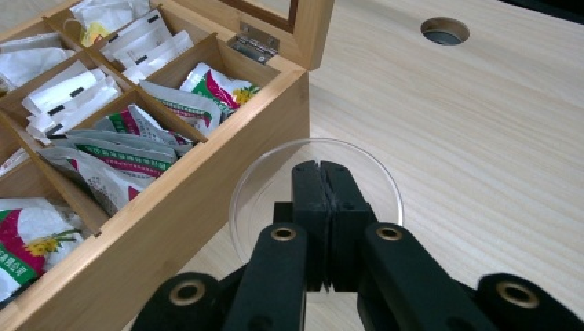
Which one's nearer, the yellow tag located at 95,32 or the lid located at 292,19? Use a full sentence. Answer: Out of the yellow tag located at 95,32 and the lid located at 292,19, closest to the camera is the lid.
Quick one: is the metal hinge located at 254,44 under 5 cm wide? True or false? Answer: true
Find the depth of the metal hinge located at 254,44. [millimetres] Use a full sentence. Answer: The z-distance from the camera to the metal hinge located at 254,44 is 212 mm.
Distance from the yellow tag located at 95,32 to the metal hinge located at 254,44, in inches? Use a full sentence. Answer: Taking depth into account, the metal hinge located at 254,44 and the yellow tag located at 95,32 are 5.7 in apart.
